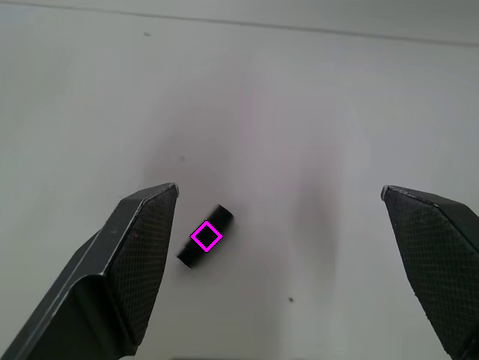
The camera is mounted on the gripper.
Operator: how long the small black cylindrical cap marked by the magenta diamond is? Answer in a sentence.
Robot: Taking its longest dimension, the small black cylindrical cap marked by the magenta diamond measures about 33 mm.
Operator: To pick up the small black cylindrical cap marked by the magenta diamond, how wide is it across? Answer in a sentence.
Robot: Width-wise, the small black cylindrical cap marked by the magenta diamond comes in at 11 mm.
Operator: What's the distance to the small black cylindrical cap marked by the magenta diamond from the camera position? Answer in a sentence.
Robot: In camera coordinates, the small black cylindrical cap marked by the magenta diamond has a depth of 142 mm.
